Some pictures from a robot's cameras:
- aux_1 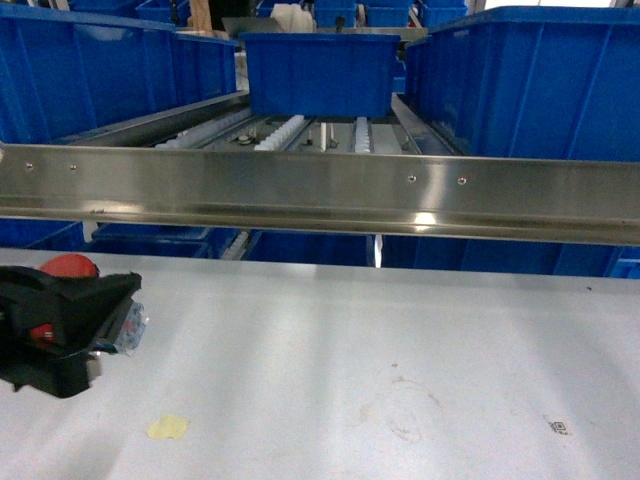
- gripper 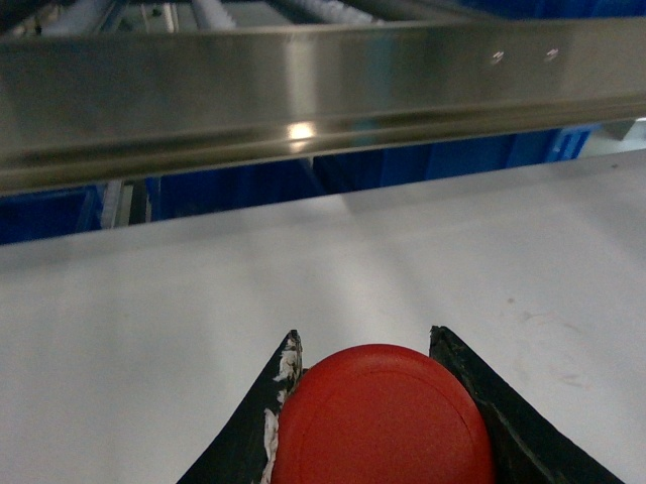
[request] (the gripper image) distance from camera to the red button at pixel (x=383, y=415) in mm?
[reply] 68
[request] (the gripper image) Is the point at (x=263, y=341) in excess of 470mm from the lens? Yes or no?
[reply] No
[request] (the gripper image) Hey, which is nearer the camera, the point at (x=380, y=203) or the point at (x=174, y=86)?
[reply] point at (x=174, y=86)
